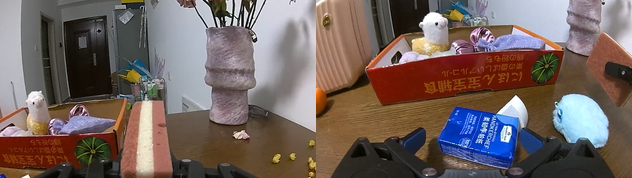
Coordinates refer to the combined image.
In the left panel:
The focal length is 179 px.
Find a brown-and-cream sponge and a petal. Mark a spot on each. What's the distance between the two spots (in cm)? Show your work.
Brown-and-cream sponge: at (146, 149), depth ~ 10.7 cm
Petal: at (240, 134), depth ~ 33.7 cm
Offset across the image ~ 20.1 cm
Depth offset = 33.7 - 10.7 = 23.0 cm
Total distance = sqrt(offset across the image**2 + depth offset**2) = sqrt(20.1**2 + 23.0**2) = 30.5 cm
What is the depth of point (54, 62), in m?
3.55
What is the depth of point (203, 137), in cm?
36.8
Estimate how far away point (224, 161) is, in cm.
27.1
